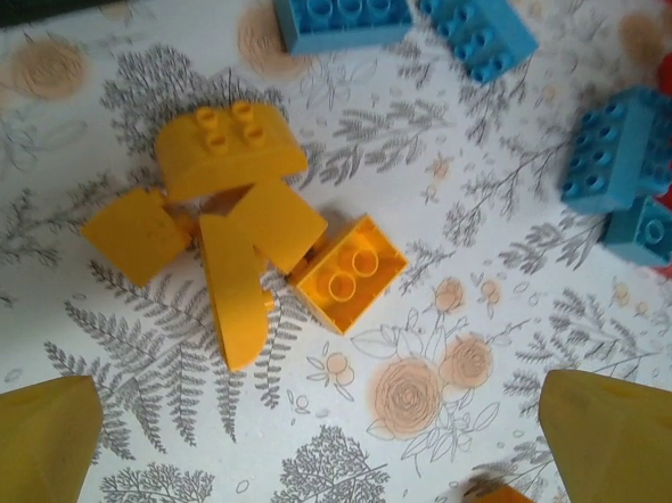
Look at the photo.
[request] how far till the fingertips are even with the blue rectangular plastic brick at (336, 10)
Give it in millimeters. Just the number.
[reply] 171
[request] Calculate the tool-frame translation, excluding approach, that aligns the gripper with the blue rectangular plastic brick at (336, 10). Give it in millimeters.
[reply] right 10; up 74
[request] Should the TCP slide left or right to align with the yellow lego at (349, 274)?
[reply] right
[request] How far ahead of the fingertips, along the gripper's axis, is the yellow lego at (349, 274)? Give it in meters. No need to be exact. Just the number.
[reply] 0.11
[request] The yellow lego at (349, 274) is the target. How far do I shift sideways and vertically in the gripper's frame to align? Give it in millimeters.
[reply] right 15; down 35
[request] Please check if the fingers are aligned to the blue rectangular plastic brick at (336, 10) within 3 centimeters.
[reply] no
